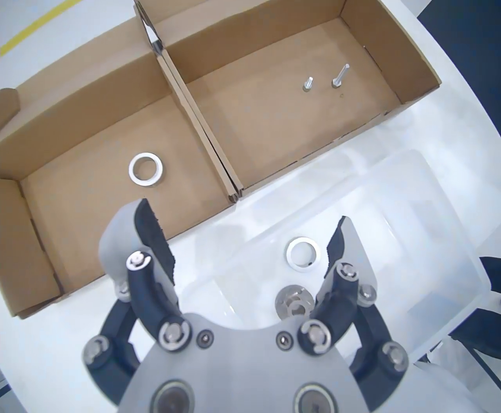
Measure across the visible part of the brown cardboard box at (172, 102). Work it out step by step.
Real size: about 29.3 cm
Endpoints: (127, 21), (229, 204)
Size in the image = sqrt((229 - 127)^2 + (204 - 21)^2) = 210 px
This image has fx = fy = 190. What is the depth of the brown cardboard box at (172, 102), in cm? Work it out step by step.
Depth = focal length * real size / size in the image = 190 * 29.3 / 210 = 26.5 cm
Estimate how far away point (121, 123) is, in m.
0.29
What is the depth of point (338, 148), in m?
0.29
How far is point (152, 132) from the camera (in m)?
0.28
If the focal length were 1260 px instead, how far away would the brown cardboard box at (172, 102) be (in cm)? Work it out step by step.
Depth = focal length * real size / size in the image = 1260 * 29.3 / 210 = 175.8 cm
